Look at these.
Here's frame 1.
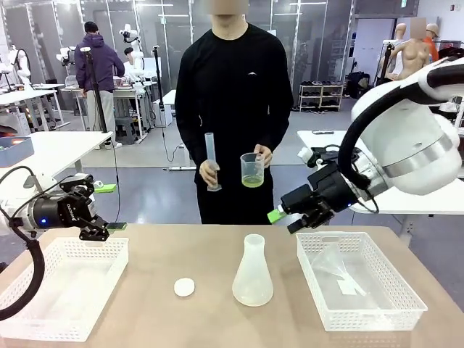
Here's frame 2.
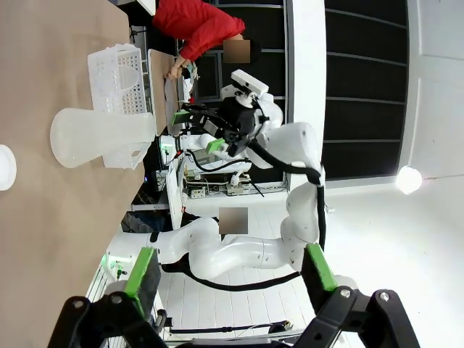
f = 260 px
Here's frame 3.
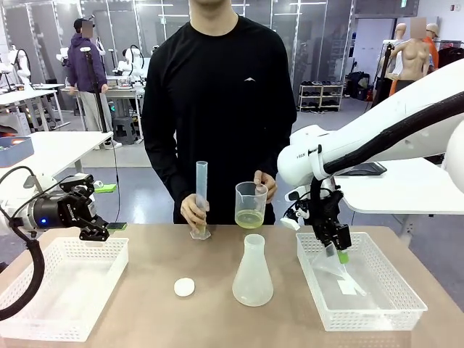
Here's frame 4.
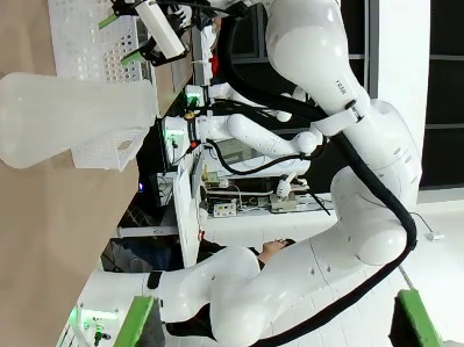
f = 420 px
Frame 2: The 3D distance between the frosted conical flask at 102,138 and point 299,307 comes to 9.6 feet.
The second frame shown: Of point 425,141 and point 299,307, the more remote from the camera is point 425,141.
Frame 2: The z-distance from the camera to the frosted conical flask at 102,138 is 1.2 feet.
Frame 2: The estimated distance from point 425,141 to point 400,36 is 6.8 feet.
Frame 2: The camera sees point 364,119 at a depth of 15.0 feet.
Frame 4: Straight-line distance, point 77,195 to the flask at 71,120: 0.8 feet.
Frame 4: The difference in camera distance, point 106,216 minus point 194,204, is -5.4 feet.
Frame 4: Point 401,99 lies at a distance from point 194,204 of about 10.2 feet.
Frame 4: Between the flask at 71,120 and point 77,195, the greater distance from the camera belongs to point 77,195.
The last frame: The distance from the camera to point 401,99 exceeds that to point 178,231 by 7.7 feet.
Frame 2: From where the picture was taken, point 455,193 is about 10.5 feet away.
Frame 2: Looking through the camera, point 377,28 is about 12.3 feet away.
